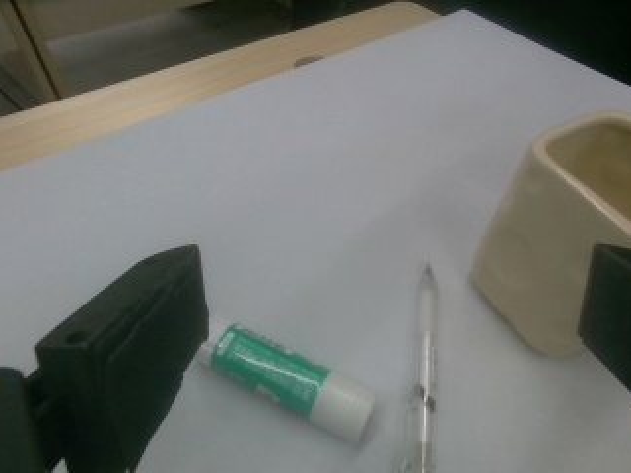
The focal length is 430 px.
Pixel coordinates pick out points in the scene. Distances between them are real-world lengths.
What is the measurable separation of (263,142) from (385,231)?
13.1 cm

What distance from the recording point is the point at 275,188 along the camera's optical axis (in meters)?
0.32

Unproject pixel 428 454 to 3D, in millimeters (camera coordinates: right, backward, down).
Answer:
(55, -203, 106)

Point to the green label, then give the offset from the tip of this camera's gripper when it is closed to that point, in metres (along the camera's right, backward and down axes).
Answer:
(288, 379), offset (-0.031, -0.092, 0.060)

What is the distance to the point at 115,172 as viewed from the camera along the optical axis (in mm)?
326

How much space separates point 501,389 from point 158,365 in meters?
0.21

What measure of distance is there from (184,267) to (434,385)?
0.589 ft

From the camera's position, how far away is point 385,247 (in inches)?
11.43

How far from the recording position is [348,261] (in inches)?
11.05

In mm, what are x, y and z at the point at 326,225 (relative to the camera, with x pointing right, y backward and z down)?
(8, -301, -8)

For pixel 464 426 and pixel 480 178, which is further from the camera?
pixel 480 178

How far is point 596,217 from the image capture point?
17.1 centimetres

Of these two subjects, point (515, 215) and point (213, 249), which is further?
point (213, 249)

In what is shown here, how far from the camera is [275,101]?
0.40 metres

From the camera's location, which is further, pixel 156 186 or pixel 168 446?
pixel 156 186

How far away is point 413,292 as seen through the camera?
0.27 meters

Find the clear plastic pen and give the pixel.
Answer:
[422,365]

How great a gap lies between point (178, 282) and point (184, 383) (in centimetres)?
16.3

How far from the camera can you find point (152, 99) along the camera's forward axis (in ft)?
1.41
